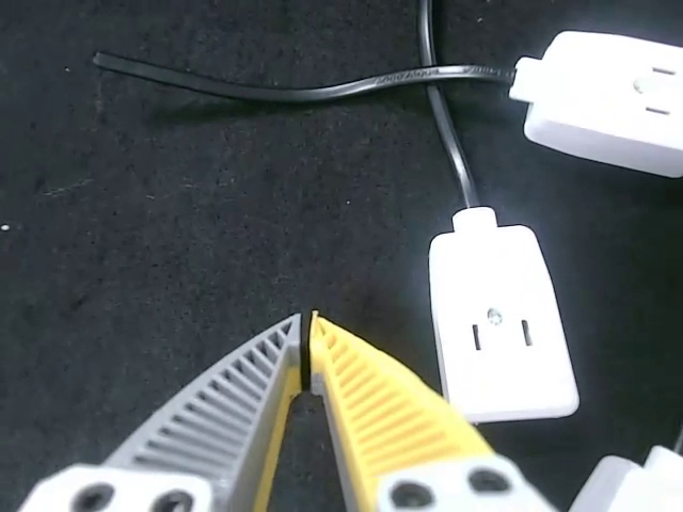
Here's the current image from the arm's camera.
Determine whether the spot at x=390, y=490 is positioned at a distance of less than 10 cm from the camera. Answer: yep
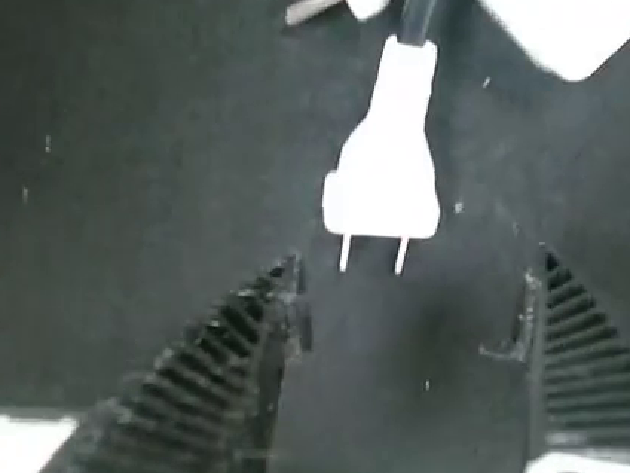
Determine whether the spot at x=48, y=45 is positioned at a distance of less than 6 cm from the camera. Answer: nope
